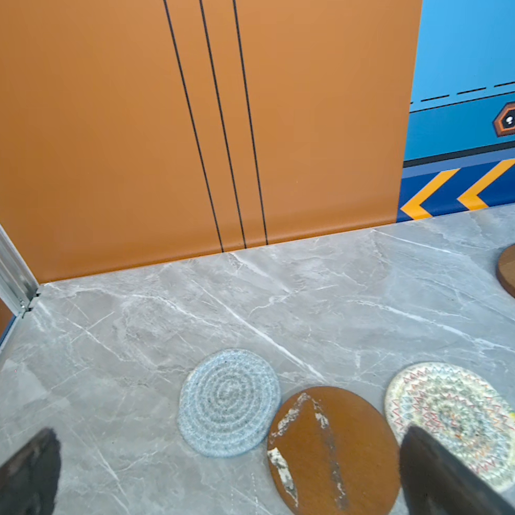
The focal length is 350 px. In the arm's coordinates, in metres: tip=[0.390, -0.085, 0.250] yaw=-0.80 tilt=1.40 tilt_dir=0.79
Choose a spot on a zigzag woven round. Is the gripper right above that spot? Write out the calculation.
Zigzag woven round: at (440, 399)
Where the gripper would land: below the image
Gap right in the image ≈ 0.161 m
Gap up in the image ≈ 0.132 m
Image right, in the arm's axes = (cos(yaw), sin(yaw)) = (cos(-0.80), sin(-0.80)) = (0.697, -0.717)
Image up, in the arm's axes = (-sin(yaw), cos(yaw)) = (0.717, 0.697)
Move = gap right · image right + gap up · image up = 0.161 · (0.697, -0.717) + 0.132 · (0.717, 0.697) = (0.207, -0.023) m
Goal = tip + move = (0.390, -0.085) + (0.207, -0.023) = (0.597, -0.108) m
Distance to move = √(0.207² + (-0.023)²) = 0.208 m
Lined up (within 0.02 m)? 0.208 ≥ 0.02, so no
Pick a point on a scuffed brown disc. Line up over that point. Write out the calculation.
Scuffed brown disc: at (332, 444)
Where the gripper would land: below the image
Gap right in the image ≈ 0.056 m
Gap up in the image ≈ 0.103 m
Image right, in the arm's axes = (cos(yaw), sin(yaw)) = (cos(-0.80), sin(-0.80)) = (0.697, -0.717)
Image up, in the arm's axes = (-sin(yaw), cos(yaw)) = (0.717, 0.697)
Move = gap right · image right + gap up · image up = 0.056 · (0.697, -0.717) + 0.103 · (0.717, 0.697) = (0.113, 0.032) m
Goal = tip + move = (0.390, -0.085) + (0.113, 0.032) = (0.503, -0.053) m
Distance to move = √(0.113² + 0.032²) = 0.117 m
Lined up before the move (within 0.02 m)? 0.117 ≥ 0.02, so no
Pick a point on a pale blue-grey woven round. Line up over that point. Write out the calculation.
Pale blue-grey woven round: at (231, 392)
Where the gripper would land: below the image
Gap right in the image ≈ -0.031 m
Gap up in the image ≈ 0.163 m
Image right, in the arm's axes = (cos(yaw), sin(yaw)) = (cos(-0.80), sin(-0.80)) = (0.697, -0.717)
Image up, in the arm's axes = (-sin(yaw), cos(yaw)) = (0.717, 0.697)
Move = gap right · image right + gap up · image up = -0.031 · (0.697, -0.717) + 0.163 · (0.717, 0.697) = (0.095, 0.136) m
Goal = tip + move = (0.390, -0.085) + (0.095, 0.136) = (0.485, 0.051) m
Distance to move = √(0.095² + 0.136²) = 0.166 m
Lined up before the move (within 0.02 m)? 0.166 ≥ 0.02, so no
